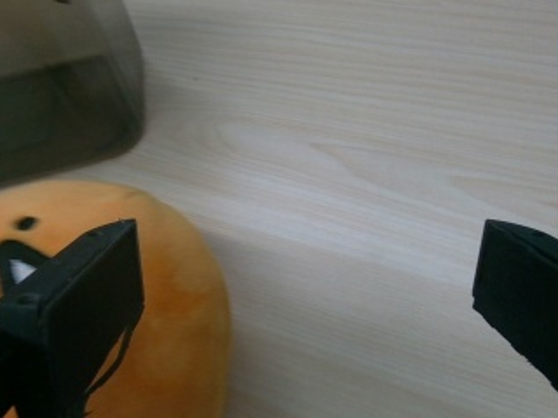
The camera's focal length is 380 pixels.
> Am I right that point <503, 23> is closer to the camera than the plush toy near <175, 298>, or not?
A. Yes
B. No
B
